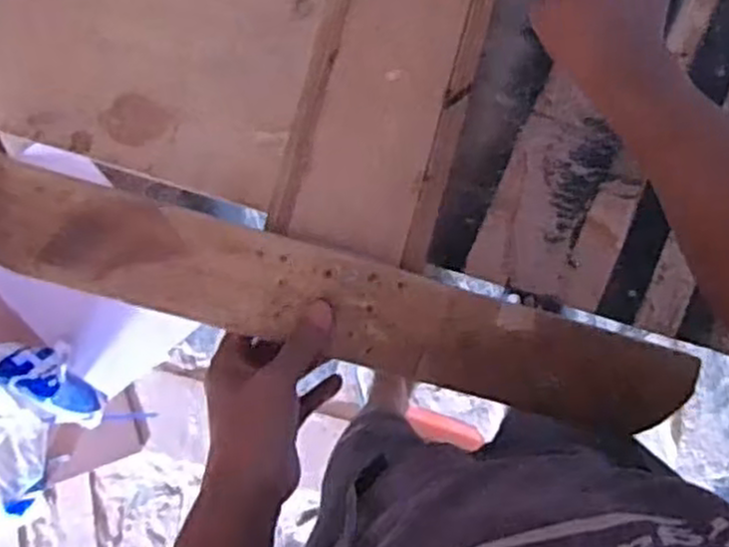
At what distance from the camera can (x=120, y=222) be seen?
0.562 m

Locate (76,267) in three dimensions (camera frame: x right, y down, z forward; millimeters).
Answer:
(-197, -7, 566)

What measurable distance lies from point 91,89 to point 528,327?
1.253 ft

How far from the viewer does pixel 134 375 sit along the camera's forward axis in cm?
140.8

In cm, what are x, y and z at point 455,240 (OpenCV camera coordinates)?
(7.9, -2.9, 60.8)

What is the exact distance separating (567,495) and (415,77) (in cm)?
32.5

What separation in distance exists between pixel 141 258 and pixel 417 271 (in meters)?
0.199

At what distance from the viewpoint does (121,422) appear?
4.623 ft

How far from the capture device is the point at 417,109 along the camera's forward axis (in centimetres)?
56.4

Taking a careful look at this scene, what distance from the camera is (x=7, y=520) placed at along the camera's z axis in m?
1.412

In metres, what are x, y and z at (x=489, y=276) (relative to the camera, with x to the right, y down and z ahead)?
(0.107, 0.001, 0.610)

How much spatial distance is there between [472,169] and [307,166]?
0.444 feet

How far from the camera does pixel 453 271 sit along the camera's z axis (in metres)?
0.597

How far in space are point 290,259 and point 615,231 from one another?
0.267 metres

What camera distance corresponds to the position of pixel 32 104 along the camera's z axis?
0.601 metres

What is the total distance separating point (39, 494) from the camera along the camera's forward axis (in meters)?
1.390

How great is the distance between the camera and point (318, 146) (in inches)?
22.43

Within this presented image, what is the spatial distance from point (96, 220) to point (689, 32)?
49.3 centimetres
